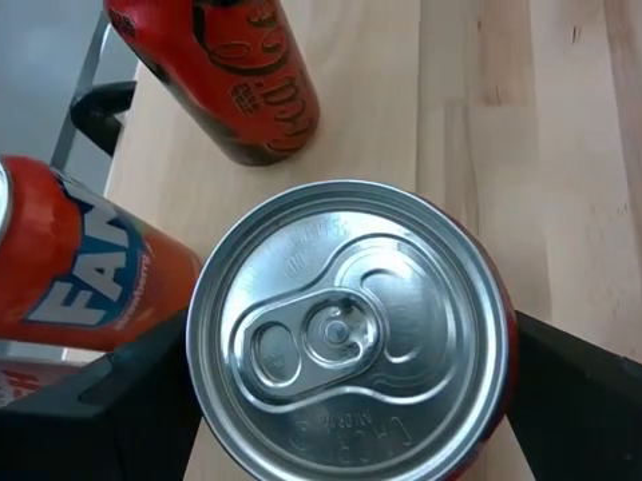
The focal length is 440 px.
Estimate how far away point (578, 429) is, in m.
0.071
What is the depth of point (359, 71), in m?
0.262
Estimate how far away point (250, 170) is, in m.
0.259
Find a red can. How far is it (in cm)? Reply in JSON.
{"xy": [19, 261], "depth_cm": 13.3}
